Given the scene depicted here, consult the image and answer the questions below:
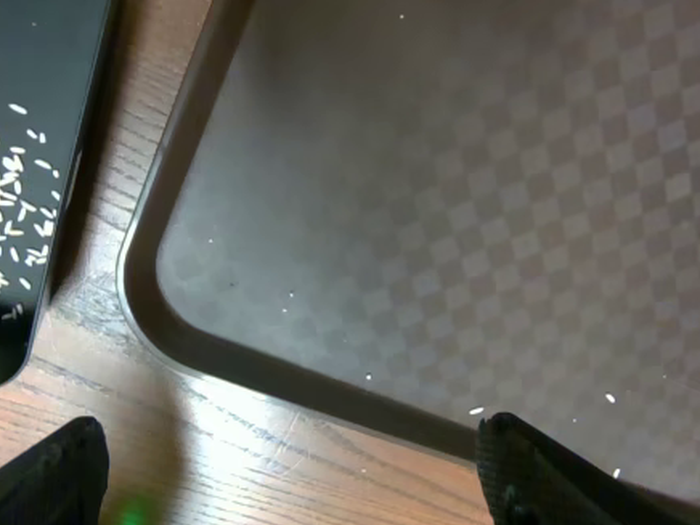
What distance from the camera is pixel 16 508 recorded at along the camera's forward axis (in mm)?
63

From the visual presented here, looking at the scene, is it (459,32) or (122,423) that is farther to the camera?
(122,423)

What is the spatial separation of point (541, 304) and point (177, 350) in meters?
0.179

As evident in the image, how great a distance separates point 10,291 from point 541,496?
23.0 centimetres

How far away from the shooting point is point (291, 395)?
26.0cm

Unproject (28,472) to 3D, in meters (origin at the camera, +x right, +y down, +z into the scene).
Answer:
(-0.044, 0.029, 0.066)

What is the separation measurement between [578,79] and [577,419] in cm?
18.0

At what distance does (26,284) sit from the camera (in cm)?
21.9

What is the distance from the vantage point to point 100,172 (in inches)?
8.37

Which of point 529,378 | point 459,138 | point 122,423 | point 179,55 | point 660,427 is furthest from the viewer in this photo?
point 660,427

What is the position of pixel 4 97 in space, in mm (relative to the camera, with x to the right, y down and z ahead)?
(-137, -66, 192)

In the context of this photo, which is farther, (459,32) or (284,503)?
(284,503)

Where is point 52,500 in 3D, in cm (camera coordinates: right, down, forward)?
(-4.4, 3.5, 7.2)

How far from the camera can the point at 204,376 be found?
0.803 feet

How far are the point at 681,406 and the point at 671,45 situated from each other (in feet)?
0.637

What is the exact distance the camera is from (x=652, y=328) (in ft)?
0.939

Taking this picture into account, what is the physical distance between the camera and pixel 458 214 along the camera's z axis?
24.4cm

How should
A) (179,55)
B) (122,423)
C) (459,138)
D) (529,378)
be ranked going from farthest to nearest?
(529,378) → (122,423) → (459,138) → (179,55)

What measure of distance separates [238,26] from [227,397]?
0.174 metres

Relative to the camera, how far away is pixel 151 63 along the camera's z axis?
201 mm

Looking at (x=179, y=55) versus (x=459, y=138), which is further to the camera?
(x=459, y=138)

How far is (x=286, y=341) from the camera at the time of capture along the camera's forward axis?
253 mm

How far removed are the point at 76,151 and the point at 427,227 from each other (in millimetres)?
153
